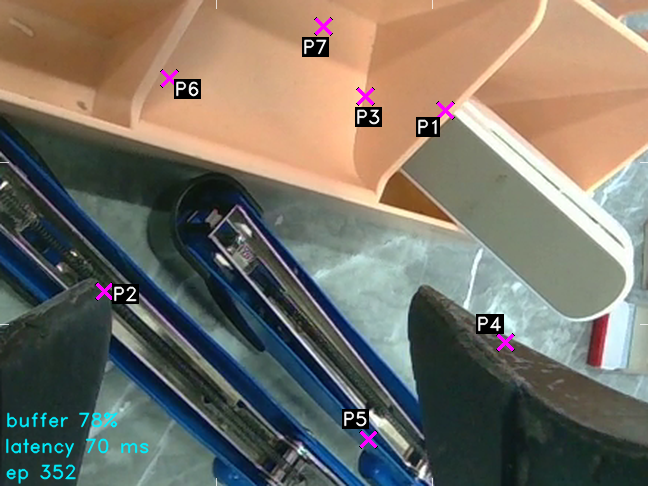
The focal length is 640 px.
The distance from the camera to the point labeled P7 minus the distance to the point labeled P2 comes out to 5 cm.
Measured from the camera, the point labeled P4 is 11 cm away.
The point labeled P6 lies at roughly 17 cm from the camera.
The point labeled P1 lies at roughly 18 cm from the camera.
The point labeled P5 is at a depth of 22 cm.
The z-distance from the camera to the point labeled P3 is 21 cm.
